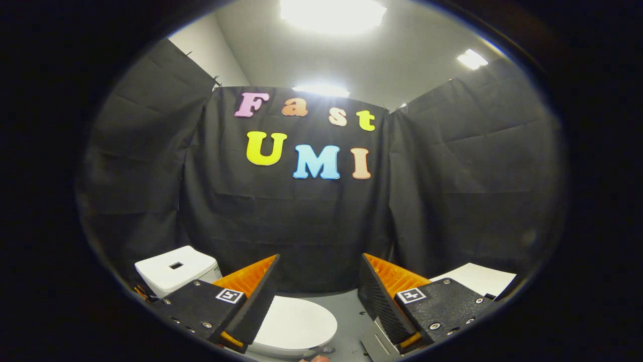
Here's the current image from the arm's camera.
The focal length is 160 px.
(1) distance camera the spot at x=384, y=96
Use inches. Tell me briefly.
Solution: Estimated at 111.7 inches.
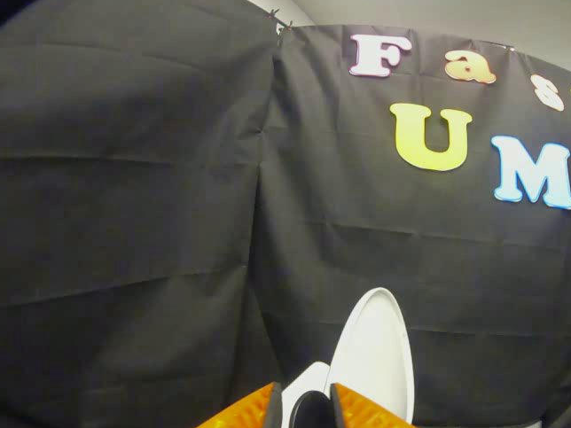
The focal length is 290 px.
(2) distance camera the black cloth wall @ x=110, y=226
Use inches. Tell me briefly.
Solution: Estimated at 25.0 inches.
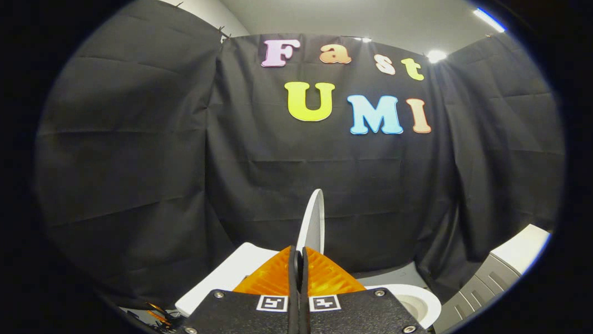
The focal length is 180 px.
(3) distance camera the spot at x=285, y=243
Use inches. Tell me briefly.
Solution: Estimated at 40.4 inches.
